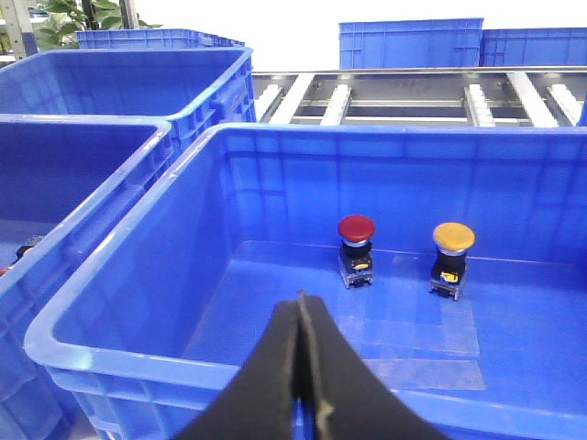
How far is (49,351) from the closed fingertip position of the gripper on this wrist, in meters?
0.204

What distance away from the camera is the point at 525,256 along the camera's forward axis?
507mm

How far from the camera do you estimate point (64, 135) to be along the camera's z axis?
0.550 m

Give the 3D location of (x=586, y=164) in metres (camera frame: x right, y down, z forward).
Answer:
(0.284, -0.043, 0.437)

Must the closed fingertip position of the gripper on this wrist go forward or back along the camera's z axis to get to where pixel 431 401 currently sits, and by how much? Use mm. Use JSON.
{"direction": "forward", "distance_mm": 91}

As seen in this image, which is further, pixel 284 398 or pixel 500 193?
pixel 500 193

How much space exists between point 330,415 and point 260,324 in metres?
0.412

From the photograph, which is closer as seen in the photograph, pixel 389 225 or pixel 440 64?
pixel 389 225

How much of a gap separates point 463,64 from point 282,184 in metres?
1.112

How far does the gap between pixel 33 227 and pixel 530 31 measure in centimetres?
164.1

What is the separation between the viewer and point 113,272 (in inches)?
13.05

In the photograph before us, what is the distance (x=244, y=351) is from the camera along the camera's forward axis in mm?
440

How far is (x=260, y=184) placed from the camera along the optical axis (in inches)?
20.84

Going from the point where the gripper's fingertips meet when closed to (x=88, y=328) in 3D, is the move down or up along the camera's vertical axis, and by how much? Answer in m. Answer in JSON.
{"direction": "down", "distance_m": 0.048}

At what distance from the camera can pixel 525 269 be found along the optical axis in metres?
0.501

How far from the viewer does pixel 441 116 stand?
1.042 m

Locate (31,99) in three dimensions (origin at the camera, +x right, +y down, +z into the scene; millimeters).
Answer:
(-480, -204, 845)

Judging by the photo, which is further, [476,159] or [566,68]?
[566,68]

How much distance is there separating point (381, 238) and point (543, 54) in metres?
1.437

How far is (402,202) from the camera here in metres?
0.500

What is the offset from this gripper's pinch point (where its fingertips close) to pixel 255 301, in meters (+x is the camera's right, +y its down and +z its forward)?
(-0.042, 0.068, 0.378)

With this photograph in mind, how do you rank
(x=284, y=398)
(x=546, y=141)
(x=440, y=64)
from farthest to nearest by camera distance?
1. (x=440, y=64)
2. (x=546, y=141)
3. (x=284, y=398)

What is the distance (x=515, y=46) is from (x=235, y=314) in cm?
155.8

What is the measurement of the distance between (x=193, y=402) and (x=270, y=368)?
0.631 feet

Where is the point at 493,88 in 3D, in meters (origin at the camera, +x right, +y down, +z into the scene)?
(0.464, -0.276, 1.039)

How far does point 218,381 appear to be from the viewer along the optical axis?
0.763 feet

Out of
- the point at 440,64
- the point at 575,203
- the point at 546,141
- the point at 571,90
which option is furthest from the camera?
the point at 440,64
